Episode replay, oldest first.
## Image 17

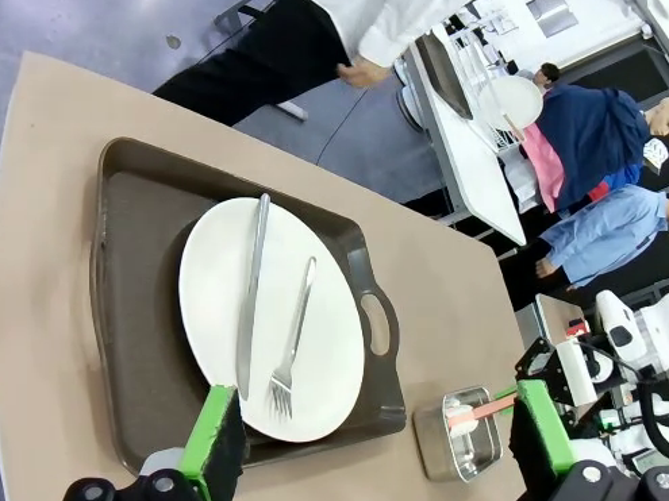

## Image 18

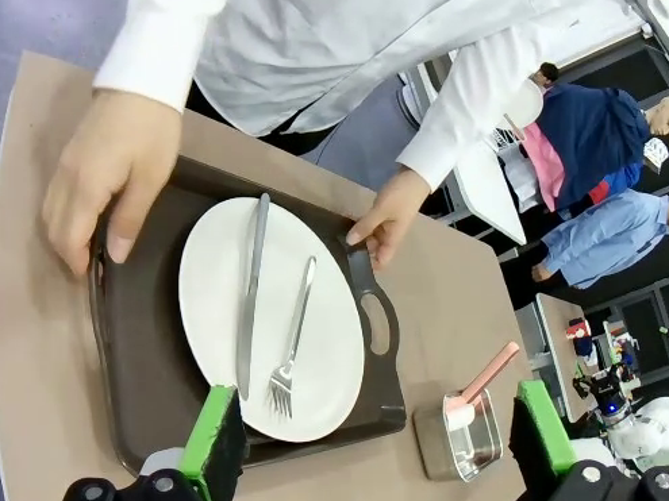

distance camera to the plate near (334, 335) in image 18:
21.8 inches.
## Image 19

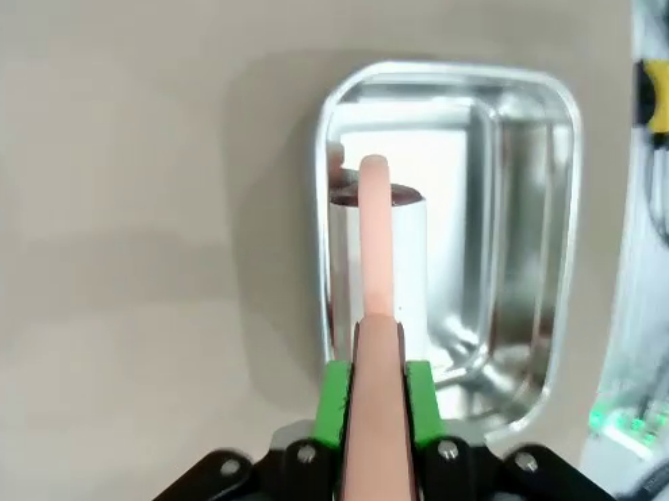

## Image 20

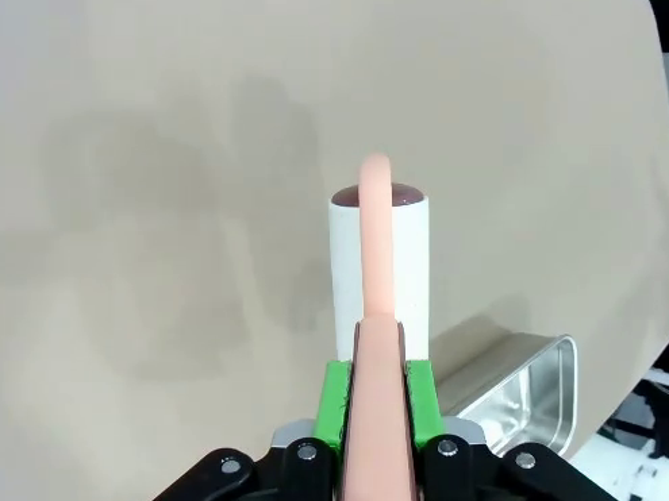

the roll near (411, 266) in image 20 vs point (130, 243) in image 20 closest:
The roll near (411, 266) in image 20.
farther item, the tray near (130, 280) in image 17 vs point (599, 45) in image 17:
Point (599, 45) in image 17.
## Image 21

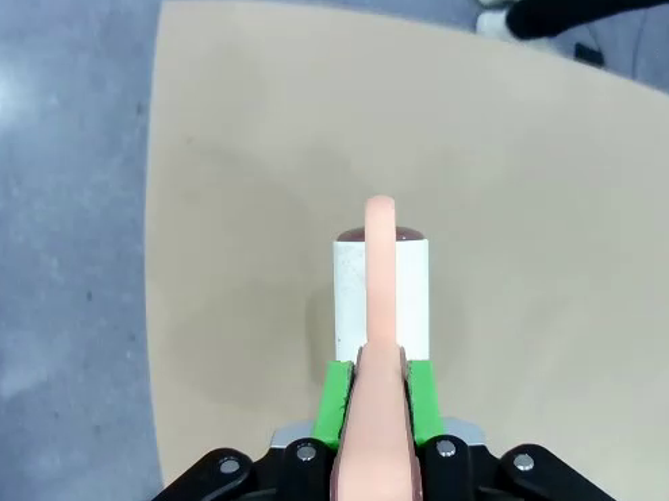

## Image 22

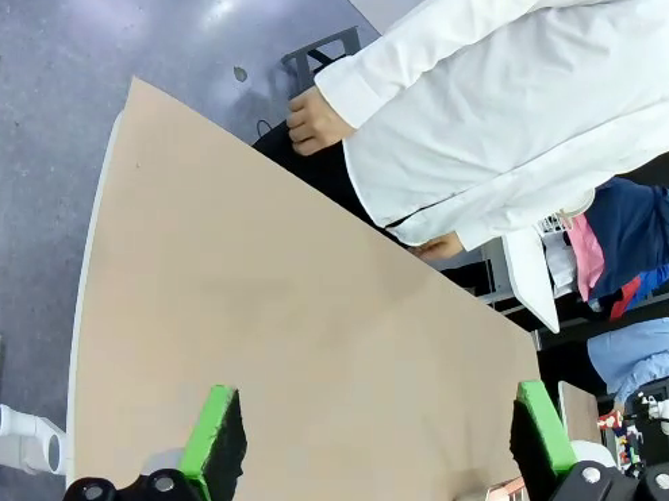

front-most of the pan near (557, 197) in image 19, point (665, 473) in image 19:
The pan near (557, 197) in image 19.
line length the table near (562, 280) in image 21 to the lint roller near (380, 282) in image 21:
8.7 inches.
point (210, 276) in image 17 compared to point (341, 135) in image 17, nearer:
Point (210, 276) in image 17.
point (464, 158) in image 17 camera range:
56.6 inches.
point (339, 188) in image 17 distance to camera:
28.6 inches.
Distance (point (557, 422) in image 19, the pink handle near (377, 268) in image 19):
11.0 inches.
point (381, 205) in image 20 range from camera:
6.5 inches.
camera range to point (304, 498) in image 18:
17.4 inches.
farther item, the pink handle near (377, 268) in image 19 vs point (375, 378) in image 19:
The pink handle near (377, 268) in image 19.
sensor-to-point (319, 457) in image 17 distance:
19.0 inches.
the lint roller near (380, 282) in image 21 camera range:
6.5 inches.
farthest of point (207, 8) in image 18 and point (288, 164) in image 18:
Point (288, 164) in image 18.
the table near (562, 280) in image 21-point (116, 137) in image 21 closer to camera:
The table near (562, 280) in image 21.
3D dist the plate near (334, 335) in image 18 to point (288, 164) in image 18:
9.4 inches.
